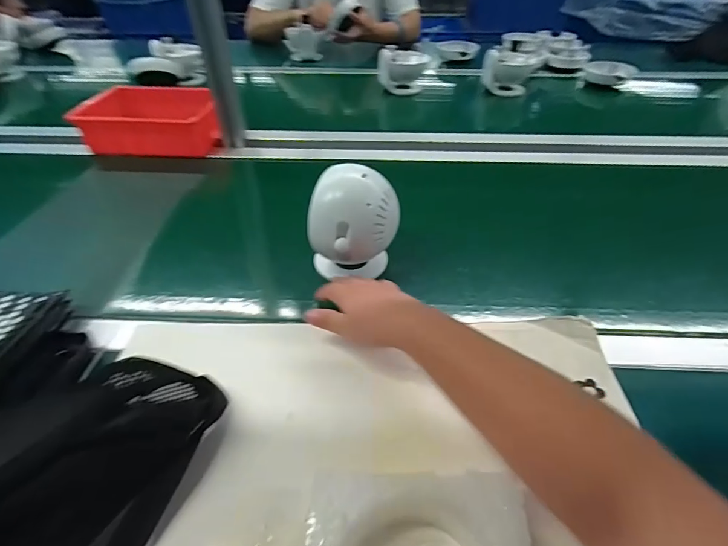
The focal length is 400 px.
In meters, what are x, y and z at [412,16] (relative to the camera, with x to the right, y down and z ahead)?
(0.169, -0.895, 1.387)

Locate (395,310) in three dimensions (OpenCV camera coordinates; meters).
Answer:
(0.029, 0.034, 0.360)

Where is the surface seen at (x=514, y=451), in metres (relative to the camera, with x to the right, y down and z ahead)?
(0.104, 0.124, 0.276)

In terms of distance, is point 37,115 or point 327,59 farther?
point 327,59

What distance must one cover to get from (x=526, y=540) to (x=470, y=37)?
105.62 inches

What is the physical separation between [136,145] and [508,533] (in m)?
0.82

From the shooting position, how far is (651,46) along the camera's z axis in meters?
1.39

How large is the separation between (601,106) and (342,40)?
0.77 metres

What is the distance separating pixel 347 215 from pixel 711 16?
1.57 m

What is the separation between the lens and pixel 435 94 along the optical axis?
1068 millimetres

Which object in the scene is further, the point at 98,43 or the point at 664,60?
the point at 98,43

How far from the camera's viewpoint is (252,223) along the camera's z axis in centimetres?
83.9

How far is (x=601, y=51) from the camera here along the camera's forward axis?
151.1cm

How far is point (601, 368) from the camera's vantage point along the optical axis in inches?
15.37

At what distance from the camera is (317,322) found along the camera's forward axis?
1.276ft

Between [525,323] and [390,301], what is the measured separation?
0.18 metres

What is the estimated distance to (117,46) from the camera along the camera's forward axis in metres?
2.16

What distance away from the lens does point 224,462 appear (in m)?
0.33

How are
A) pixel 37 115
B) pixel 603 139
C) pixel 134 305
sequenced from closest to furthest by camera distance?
pixel 134 305 → pixel 603 139 → pixel 37 115

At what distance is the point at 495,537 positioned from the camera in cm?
26.5

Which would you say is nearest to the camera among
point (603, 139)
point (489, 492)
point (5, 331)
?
point (489, 492)

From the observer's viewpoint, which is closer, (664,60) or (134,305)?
(134,305)

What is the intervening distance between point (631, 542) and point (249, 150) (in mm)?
786
